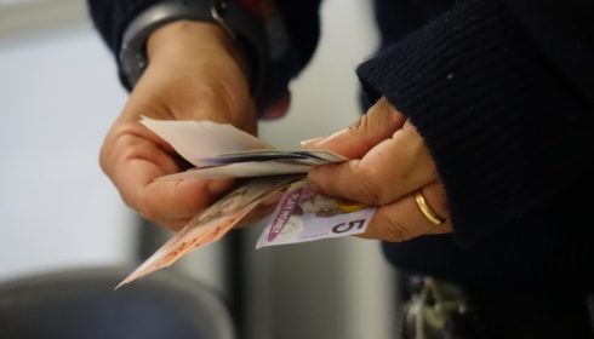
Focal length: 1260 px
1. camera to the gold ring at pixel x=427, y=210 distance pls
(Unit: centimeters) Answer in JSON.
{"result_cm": 64}
